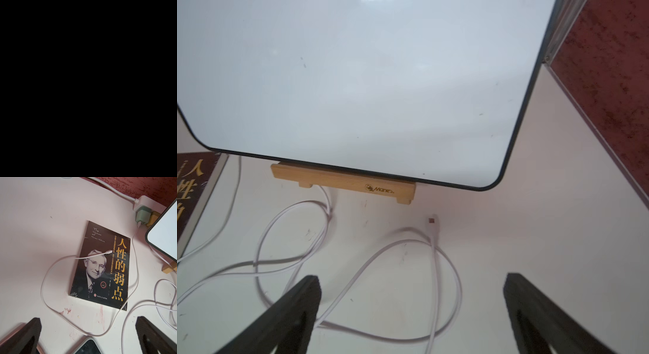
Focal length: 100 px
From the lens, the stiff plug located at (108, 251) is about 27.5 centimetres away.
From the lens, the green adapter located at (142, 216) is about 35.9 centimetres away.
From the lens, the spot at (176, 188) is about 37.3 centimetres away.
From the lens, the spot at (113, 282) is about 26.0 centimetres away.
